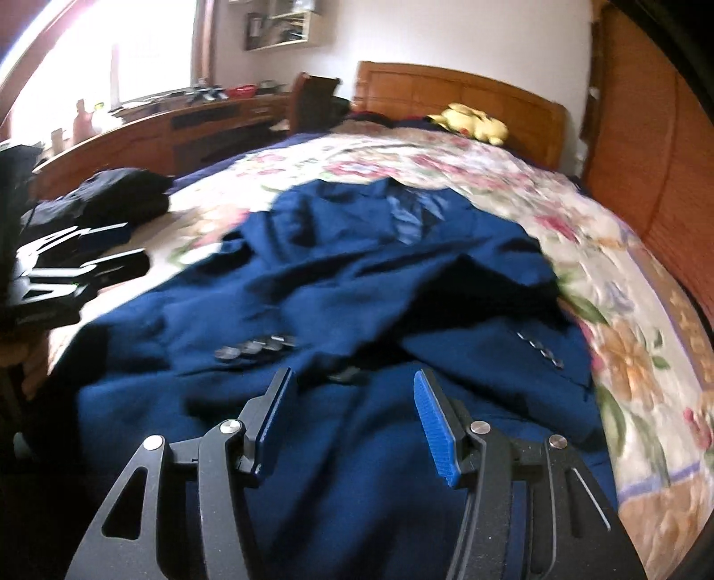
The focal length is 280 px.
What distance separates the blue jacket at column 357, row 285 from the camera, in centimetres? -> around 21.8 centimetres
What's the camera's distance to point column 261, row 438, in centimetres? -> around 6.7 centimetres
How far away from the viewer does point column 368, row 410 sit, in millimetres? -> around 148 millimetres
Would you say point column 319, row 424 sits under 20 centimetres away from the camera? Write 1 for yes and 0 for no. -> 1
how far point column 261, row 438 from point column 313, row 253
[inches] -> around 10.0 inches
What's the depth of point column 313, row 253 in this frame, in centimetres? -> around 30.4 centimetres
